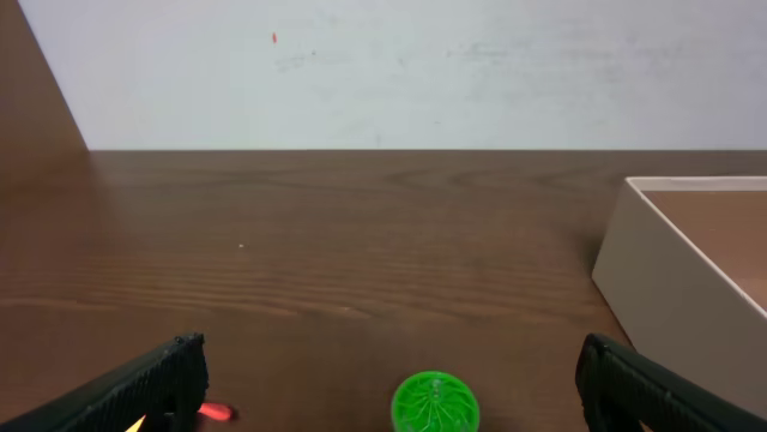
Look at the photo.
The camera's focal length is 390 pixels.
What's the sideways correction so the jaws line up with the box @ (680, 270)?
Right: 0.184m
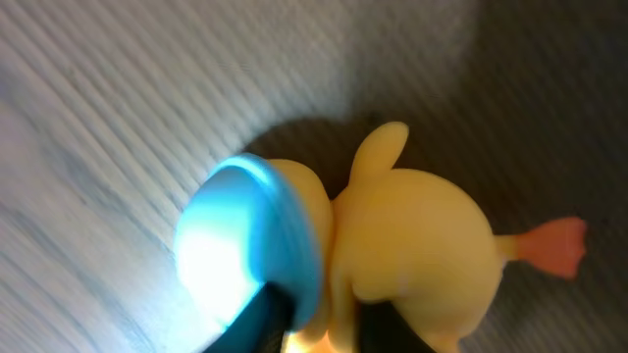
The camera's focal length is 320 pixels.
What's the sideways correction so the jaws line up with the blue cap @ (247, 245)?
Left: 0.017m
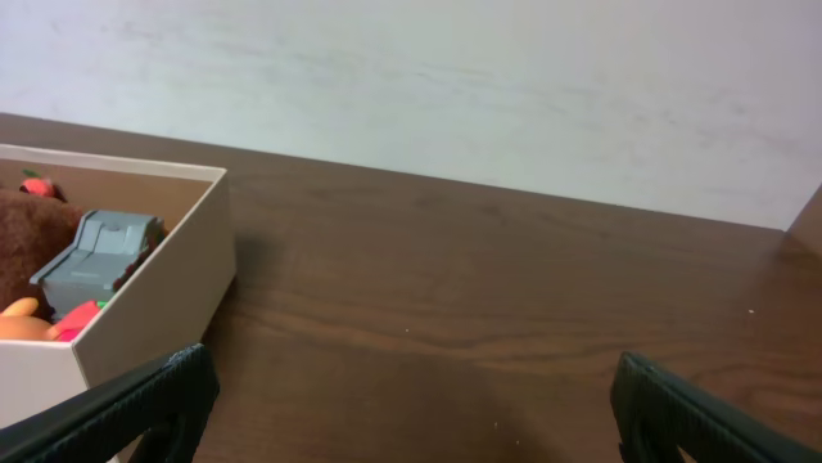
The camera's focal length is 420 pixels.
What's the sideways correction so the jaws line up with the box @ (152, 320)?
Left: 0.140m
